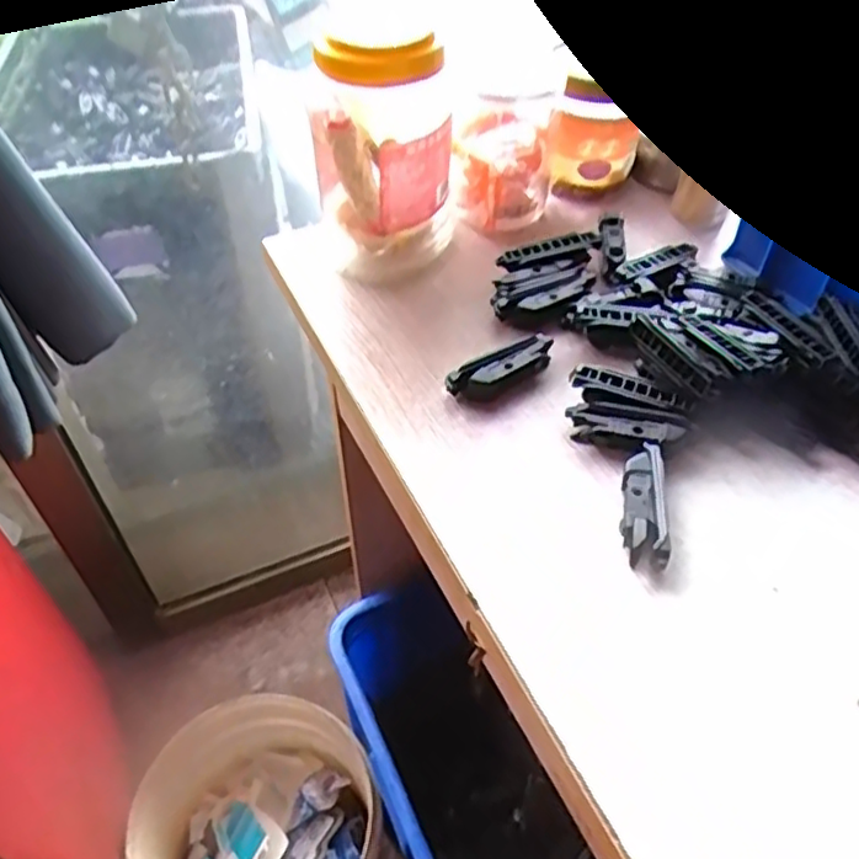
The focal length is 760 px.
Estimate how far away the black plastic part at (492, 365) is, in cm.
49.1
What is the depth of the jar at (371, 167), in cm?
53.3
